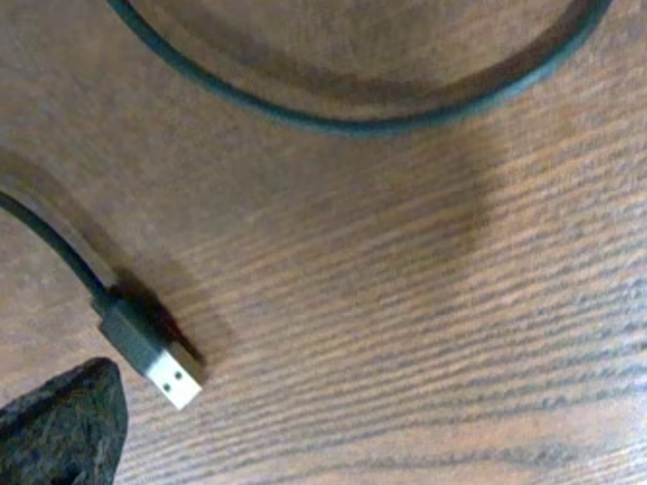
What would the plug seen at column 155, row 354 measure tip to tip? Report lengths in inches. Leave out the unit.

1.2

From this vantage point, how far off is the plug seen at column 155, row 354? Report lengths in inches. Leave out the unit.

6.0

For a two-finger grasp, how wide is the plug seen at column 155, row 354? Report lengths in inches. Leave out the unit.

0.4

